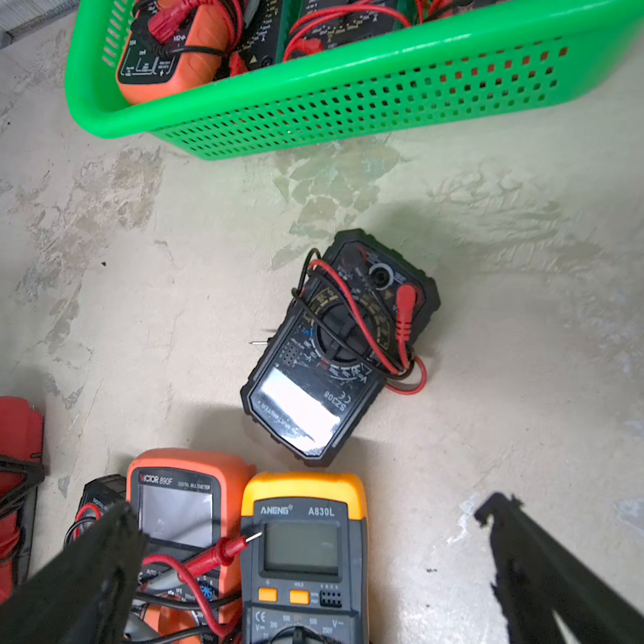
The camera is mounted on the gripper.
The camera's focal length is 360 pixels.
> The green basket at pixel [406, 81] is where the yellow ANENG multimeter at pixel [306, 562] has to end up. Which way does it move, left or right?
right
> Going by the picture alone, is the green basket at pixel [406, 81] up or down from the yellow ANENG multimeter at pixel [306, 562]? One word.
up
